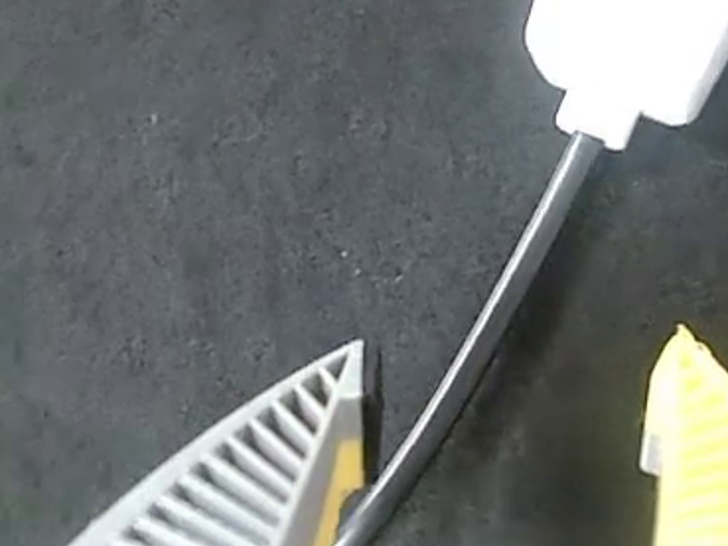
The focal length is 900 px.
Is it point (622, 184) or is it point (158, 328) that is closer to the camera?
point (622, 184)

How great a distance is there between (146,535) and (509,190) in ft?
0.289

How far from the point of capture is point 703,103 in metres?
0.136

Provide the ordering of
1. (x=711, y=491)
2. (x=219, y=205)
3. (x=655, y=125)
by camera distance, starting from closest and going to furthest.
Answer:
(x=711, y=491) → (x=655, y=125) → (x=219, y=205)

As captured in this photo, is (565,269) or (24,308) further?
(24,308)

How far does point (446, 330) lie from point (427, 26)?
57mm

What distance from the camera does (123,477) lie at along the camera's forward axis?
0.173 m

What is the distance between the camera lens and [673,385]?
0.116m

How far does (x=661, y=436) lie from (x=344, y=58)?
9.5 cm

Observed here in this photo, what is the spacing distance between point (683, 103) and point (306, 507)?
0.081 meters

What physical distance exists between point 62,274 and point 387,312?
7.0cm

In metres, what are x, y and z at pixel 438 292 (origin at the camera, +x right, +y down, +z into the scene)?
(0.013, 0.003, 0.157)

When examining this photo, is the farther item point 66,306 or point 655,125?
point 66,306

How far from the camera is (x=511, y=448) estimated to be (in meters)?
0.148

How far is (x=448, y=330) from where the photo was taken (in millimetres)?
155

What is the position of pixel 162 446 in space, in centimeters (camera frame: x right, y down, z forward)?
(-3.7, 3.2, 17.1)

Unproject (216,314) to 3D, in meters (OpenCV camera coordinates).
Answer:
(-0.028, 0.008, 0.172)

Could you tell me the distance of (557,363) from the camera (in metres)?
0.148

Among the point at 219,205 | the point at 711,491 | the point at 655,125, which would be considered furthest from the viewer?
the point at 219,205

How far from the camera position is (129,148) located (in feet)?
0.607

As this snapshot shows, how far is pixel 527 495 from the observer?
14.6 centimetres

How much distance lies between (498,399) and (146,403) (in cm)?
6.8

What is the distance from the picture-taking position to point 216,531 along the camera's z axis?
0.309ft
